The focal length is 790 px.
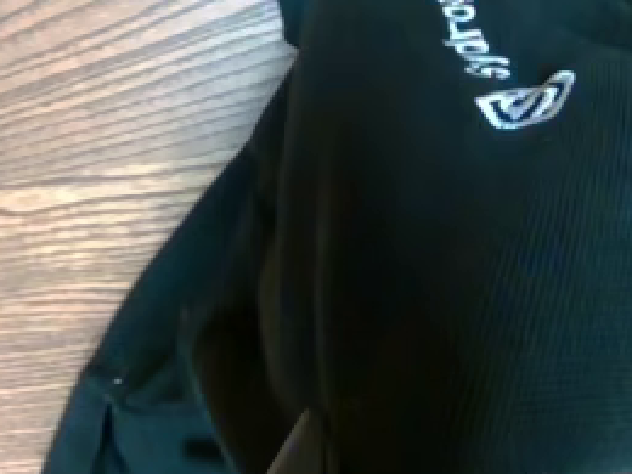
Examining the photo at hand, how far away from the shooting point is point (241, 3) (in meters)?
0.340

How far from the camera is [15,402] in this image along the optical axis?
0.402 m

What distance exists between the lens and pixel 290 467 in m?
0.079

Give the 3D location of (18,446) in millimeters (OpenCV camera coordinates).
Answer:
(-146, 102, 408)

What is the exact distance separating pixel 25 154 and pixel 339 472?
32.6 cm

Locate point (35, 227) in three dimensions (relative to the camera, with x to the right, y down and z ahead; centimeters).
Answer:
(-13.0, -0.5, 37.7)

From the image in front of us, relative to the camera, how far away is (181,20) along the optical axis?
0.345 meters

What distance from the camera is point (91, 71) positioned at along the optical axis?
0.356 meters

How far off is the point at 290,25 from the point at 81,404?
0.204 meters

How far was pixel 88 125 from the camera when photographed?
362 mm

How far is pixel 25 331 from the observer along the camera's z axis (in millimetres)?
391

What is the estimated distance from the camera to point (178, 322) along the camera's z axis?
373 mm

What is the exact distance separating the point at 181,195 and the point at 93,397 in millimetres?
106

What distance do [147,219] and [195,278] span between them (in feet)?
0.116

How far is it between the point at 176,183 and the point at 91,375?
102 millimetres

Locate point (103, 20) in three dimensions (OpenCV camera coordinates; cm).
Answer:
(-9.4, -9.6, 34.9)

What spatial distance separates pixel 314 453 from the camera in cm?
8.2
